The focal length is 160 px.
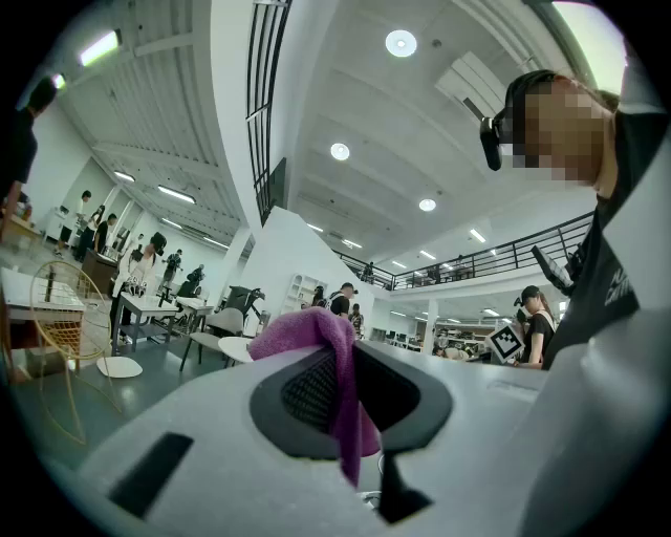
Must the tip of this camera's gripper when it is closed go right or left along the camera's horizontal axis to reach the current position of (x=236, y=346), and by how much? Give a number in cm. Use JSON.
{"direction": "left", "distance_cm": 75.7}

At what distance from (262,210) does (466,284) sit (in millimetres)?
6362

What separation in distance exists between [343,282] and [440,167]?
4852 mm

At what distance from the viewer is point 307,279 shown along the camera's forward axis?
4262mm

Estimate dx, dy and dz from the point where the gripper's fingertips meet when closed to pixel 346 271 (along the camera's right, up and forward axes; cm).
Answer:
(12.4, -14.1, 479.2)

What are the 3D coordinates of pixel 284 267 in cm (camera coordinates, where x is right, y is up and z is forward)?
(-157.3, -8.5, 418.2)

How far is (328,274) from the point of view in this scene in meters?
4.609

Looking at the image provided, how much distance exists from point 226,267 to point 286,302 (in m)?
1.671

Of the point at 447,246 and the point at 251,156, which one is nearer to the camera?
the point at 251,156

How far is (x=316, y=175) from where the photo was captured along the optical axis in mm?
5964

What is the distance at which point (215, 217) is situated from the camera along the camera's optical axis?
11.175 ft

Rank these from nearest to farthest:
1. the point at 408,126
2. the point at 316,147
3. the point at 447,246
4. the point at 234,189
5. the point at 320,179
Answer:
the point at 234,189
the point at 408,126
the point at 316,147
the point at 320,179
the point at 447,246

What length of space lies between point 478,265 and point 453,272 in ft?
3.517

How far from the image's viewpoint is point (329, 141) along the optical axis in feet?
14.663

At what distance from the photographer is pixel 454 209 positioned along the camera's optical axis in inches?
209.88

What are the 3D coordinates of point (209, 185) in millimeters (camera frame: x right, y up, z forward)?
(-2617, 1571, 2382)

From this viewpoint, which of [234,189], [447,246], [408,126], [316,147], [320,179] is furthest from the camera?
[447,246]

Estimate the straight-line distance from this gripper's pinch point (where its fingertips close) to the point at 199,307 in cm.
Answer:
315.7

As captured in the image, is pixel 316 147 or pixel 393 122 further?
pixel 316 147

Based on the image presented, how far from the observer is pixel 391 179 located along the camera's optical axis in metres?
5.269

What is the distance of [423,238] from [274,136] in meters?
7.538

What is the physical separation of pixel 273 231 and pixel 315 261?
4.949ft

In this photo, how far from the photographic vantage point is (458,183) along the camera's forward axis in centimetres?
433.0

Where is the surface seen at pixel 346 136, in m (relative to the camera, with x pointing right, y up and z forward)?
(0.131, 4.044, 4.210)

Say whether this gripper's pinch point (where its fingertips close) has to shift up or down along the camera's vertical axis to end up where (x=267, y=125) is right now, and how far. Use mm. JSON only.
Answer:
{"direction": "up", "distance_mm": 2526}

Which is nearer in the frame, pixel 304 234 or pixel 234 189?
pixel 234 189

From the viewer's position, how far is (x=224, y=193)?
259.8 centimetres
